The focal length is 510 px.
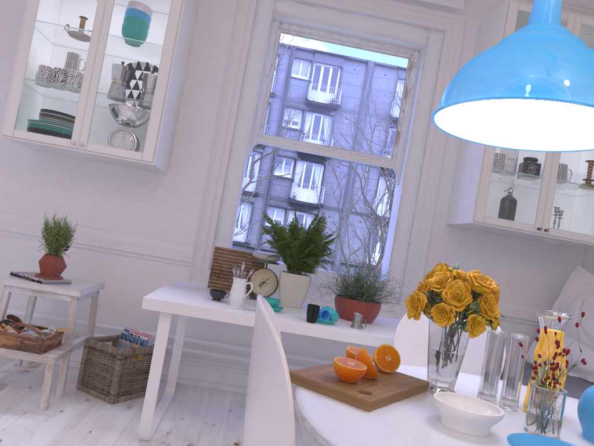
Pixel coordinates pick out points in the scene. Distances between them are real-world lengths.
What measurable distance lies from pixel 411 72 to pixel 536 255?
4.78 feet

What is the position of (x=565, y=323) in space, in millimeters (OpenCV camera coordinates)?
(691, 257, 1322)

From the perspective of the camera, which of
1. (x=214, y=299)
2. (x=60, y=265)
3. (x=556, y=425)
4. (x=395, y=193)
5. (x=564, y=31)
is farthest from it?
(x=395, y=193)

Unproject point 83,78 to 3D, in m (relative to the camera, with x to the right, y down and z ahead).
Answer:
(-1.15, -0.78, 2.78)

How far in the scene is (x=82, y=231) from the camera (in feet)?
10.3

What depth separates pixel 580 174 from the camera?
2.97m

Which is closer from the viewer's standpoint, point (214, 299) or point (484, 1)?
point (214, 299)

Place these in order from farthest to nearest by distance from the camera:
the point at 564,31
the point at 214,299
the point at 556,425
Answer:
the point at 214,299
the point at 564,31
the point at 556,425

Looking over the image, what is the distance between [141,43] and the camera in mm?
2800

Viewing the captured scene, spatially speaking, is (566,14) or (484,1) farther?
(484,1)

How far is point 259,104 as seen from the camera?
11.1 feet

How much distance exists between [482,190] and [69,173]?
245cm

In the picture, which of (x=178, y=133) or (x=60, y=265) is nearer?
(x=60, y=265)

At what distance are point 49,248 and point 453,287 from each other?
2.12 metres

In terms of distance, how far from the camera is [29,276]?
259cm

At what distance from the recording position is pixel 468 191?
3031 mm

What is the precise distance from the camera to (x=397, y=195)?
3408mm

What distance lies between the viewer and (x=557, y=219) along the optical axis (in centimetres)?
295

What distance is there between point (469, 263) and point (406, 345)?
4.73ft

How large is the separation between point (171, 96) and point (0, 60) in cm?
114

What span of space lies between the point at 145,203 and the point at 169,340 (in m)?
0.85

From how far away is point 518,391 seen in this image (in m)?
1.31

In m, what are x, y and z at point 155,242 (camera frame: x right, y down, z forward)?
(-0.87, 0.12, 3.16)
